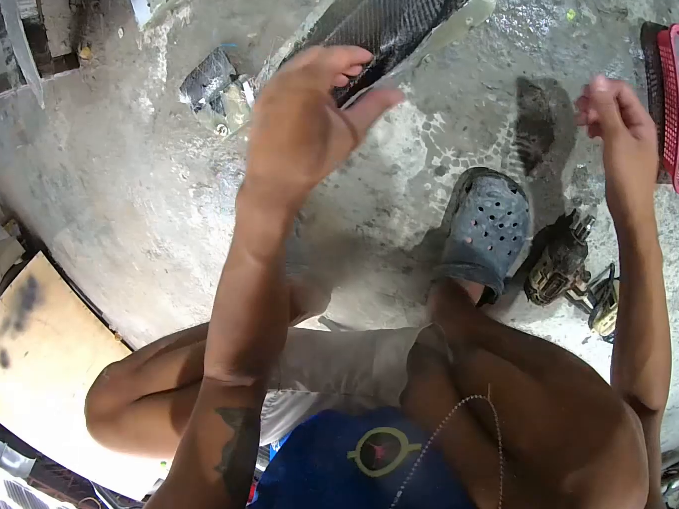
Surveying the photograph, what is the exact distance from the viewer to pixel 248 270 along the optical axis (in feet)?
0.80

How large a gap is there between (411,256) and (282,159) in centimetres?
35.4

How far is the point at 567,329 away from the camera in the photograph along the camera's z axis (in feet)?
1.58

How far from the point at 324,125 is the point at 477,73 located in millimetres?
235

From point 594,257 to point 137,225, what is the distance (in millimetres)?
1024

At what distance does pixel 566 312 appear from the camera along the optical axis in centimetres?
46.1

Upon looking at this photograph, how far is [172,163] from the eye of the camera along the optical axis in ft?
1.71

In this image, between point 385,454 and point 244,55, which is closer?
point 385,454

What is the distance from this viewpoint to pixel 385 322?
629 millimetres

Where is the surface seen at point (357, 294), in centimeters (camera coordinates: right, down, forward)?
(3.6, 8.0, 60.6)

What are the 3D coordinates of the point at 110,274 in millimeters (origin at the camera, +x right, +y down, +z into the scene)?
(-947, 73, 1010)

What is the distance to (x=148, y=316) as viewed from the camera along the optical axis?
45.11 inches

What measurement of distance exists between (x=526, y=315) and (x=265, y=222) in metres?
0.51

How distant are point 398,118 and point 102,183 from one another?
78.0cm

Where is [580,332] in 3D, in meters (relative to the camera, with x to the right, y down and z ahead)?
(0.501, 0.150, 0.467)

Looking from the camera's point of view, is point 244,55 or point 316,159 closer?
point 316,159

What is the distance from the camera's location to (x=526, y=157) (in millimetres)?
329

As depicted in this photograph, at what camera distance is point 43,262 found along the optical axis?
1113mm

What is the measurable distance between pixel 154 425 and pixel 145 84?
1.813 feet

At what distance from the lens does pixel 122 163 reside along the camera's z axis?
569mm
